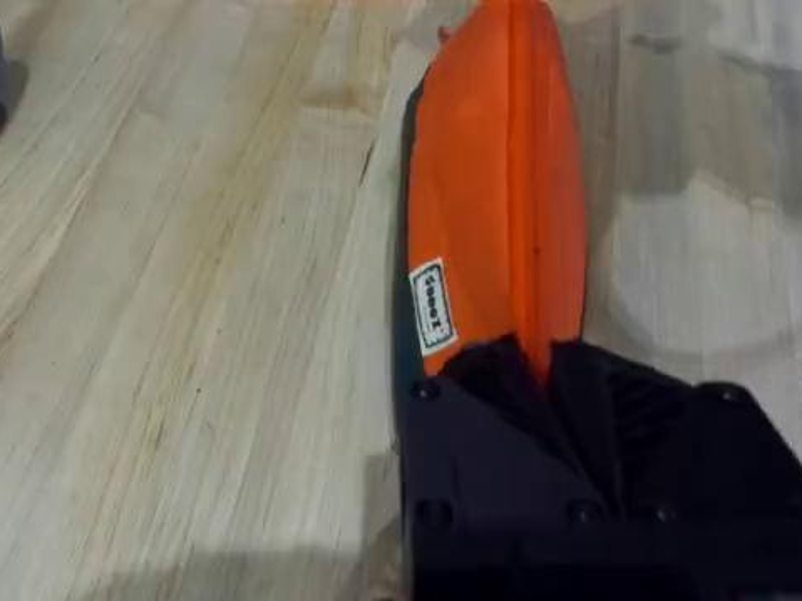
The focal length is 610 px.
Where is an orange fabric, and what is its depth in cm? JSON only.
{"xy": [494, 193], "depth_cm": 21.9}
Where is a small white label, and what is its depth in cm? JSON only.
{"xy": [436, 327], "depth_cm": 23.1}
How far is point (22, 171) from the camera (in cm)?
31.9
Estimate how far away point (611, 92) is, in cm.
36.8
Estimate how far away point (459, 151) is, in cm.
23.5
